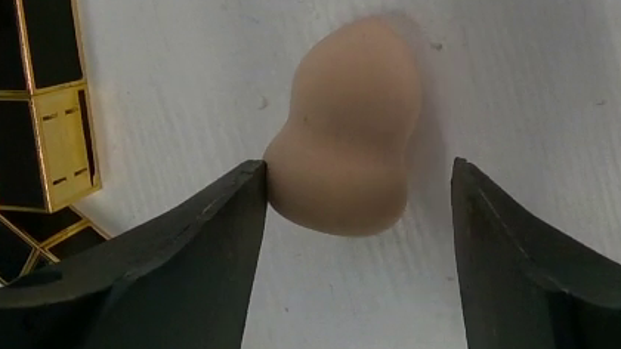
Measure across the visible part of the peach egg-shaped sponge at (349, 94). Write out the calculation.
Actual span ≈ 5.7 cm
Edges: (326, 232), (362, 18)
Span in the image = √((362 - 326)² + (232 - 18)²) = 217 px
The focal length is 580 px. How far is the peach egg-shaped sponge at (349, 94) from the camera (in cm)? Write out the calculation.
Distance from the camera = focal length · actual span / span in the image = 580 · 5.7 / 217 = 15.2 cm
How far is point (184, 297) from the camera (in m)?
0.089
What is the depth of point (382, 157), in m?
0.144
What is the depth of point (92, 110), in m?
0.191
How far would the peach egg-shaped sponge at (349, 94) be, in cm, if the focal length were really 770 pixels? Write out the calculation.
Distance from the camera = focal length · actual span / span in the image = 770 · 5.7 / 217 = 20.2 cm
